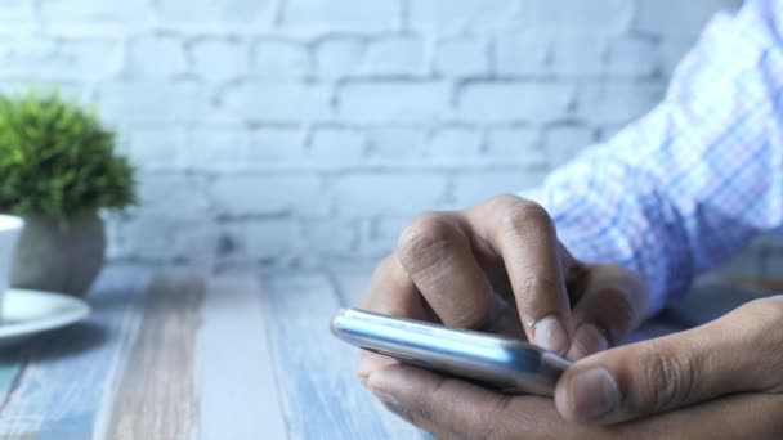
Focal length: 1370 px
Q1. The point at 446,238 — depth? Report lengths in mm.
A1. 879

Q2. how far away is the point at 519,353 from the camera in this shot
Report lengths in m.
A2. 0.699

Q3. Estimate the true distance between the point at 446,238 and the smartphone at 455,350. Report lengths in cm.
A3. 16.9

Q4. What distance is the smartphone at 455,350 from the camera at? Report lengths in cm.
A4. 72.0

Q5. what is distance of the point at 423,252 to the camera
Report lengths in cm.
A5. 88.1

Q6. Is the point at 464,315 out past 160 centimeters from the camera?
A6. Nope.

